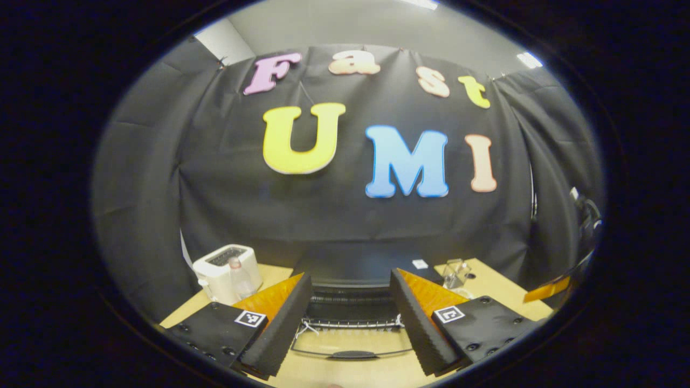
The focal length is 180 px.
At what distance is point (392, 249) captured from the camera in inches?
20.14

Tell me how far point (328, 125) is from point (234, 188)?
49.8 centimetres

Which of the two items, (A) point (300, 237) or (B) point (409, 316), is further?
(A) point (300, 237)

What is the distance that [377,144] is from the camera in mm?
621

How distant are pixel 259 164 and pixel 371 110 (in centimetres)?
52.7

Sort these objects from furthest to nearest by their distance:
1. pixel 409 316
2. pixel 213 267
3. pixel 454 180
pixel 454 180 → pixel 213 267 → pixel 409 316

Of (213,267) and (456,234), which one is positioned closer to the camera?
(213,267)

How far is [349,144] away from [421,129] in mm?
324

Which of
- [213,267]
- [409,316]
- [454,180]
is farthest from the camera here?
[454,180]

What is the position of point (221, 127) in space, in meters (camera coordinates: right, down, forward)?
(-0.615, -0.389, 0.614)

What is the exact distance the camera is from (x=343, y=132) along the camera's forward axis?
0.628m

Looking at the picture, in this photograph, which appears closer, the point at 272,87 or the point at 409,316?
the point at 409,316

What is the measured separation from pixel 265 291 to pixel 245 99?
942mm

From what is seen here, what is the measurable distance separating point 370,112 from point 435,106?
322 mm

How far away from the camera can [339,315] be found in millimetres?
361

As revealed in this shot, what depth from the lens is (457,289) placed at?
0.426 m

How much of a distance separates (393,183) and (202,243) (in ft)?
3.342

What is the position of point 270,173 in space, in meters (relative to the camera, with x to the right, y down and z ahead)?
(-0.296, -0.104, 0.624)

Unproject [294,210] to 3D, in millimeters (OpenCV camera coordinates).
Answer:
(-203, 59, 644)

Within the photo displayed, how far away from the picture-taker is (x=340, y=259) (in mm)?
444

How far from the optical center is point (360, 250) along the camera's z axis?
501mm

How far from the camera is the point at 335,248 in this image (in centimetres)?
52.6

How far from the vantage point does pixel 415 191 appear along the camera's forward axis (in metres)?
0.623
